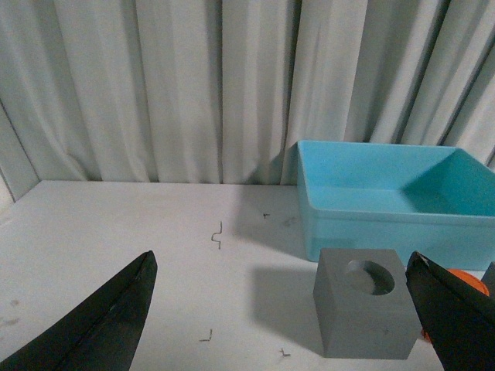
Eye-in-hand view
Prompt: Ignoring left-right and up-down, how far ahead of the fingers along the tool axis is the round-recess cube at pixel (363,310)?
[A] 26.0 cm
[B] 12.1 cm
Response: [B] 12.1 cm

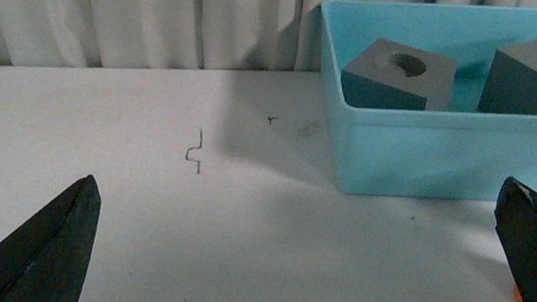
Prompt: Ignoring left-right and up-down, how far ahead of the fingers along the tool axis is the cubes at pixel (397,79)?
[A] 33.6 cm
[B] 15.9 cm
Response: [A] 33.6 cm

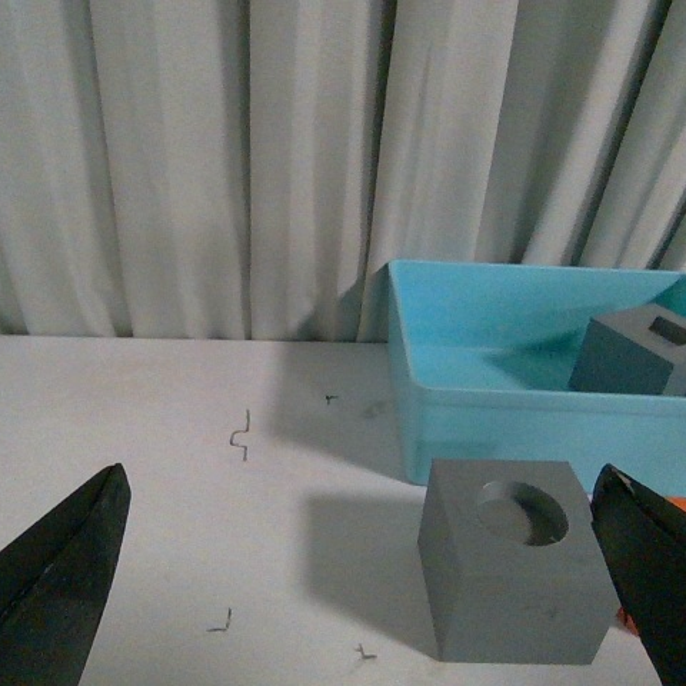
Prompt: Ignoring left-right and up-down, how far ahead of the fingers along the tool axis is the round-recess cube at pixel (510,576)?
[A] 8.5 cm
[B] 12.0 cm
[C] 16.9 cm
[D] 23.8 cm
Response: [B] 12.0 cm

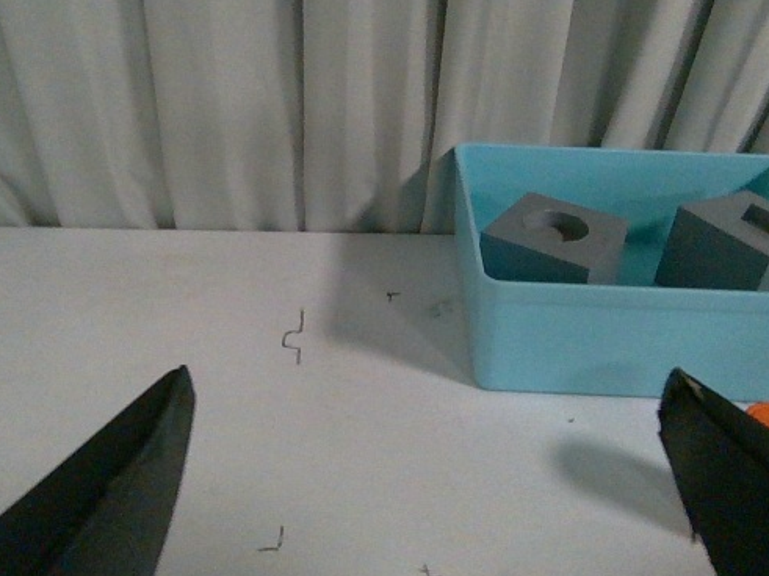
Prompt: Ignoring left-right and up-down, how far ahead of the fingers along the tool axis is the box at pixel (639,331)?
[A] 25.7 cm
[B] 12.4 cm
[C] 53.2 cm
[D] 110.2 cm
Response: [A] 25.7 cm

